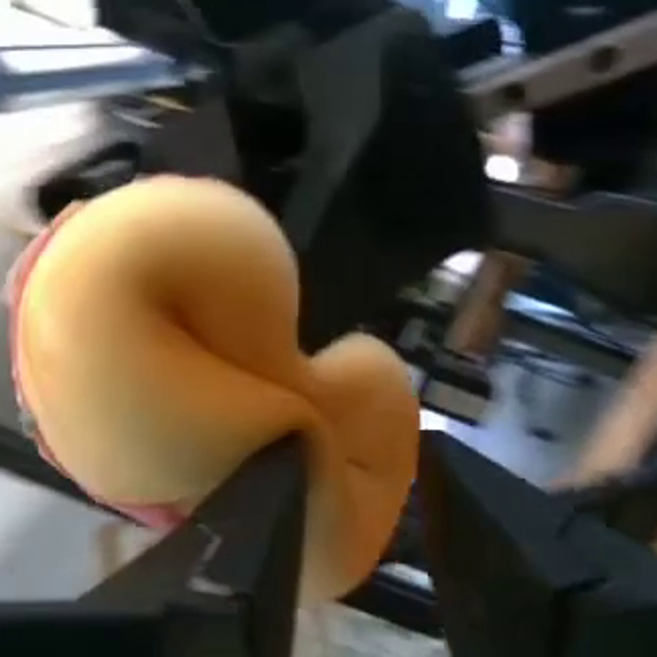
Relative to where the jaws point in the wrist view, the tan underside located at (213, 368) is 18 mm up.
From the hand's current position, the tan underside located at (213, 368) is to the left.
